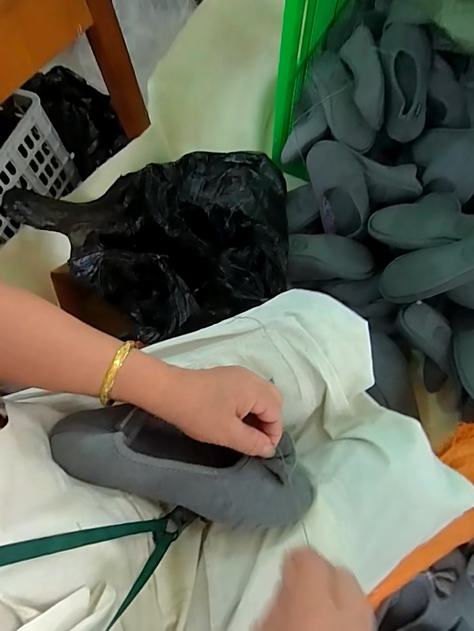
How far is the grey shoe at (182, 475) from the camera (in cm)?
34.2
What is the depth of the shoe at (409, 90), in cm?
75.2
